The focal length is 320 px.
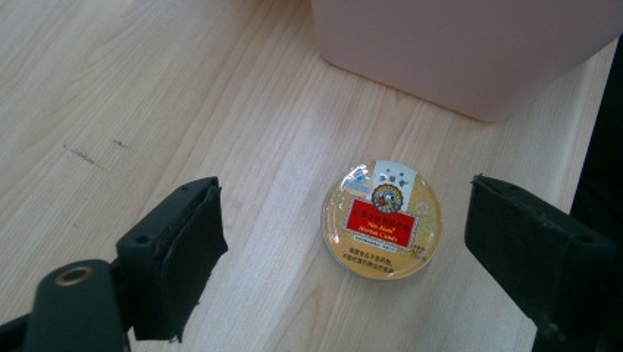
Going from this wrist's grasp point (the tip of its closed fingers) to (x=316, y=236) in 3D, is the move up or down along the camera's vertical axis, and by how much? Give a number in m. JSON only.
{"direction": "down", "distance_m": 0.032}

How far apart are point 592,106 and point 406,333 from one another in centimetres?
19.9

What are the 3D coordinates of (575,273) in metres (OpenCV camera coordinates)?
(0.053, 0.020, 0.064)

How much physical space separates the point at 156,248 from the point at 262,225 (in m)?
0.146

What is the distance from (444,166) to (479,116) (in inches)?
1.59

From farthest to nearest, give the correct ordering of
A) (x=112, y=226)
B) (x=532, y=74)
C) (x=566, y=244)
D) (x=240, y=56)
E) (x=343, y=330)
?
(x=240, y=56)
(x=112, y=226)
(x=343, y=330)
(x=532, y=74)
(x=566, y=244)

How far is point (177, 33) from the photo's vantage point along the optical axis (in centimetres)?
25.2

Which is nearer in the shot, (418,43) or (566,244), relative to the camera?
(566,244)

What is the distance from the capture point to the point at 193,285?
7.9 centimetres

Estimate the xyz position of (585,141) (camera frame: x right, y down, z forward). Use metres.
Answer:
(0.183, -0.023, 0.211)

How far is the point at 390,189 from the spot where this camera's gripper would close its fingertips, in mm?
83

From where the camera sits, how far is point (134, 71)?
24.5 centimetres

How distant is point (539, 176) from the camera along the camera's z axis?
20.7 cm

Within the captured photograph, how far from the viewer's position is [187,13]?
256 mm

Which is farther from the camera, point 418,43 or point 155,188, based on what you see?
point 155,188

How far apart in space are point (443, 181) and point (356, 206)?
0.067m

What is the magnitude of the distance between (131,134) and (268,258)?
0.447ft

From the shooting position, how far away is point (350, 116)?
0.226m

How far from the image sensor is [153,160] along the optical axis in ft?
0.742

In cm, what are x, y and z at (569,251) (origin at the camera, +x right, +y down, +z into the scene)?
(5.2, 1.5, 6.3)

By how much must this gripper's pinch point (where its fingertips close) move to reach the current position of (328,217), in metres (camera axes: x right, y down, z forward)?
(0.000, 0.017, 0.072)

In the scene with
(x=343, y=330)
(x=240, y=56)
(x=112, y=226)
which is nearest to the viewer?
(x=343, y=330)

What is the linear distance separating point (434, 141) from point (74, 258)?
0.255 m

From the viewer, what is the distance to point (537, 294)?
0.236 ft

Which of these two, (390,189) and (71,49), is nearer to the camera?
(390,189)

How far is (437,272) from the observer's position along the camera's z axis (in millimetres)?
196

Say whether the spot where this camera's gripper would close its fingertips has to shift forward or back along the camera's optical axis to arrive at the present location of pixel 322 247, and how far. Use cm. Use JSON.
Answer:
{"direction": "forward", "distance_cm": 9.1}
